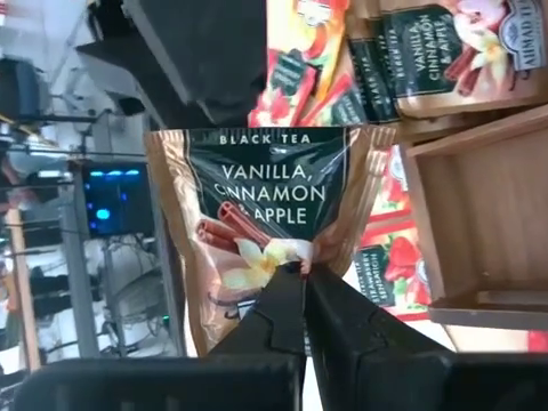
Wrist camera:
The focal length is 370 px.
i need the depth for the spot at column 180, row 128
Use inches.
4 inches.
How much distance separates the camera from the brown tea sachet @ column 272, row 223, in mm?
100 millimetres.
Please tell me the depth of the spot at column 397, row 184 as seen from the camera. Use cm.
24 centimetres.
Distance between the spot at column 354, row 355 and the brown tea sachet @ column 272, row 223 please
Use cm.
5 centimetres.
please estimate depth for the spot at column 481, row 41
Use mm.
159 millimetres.
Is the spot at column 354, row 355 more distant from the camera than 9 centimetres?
No.
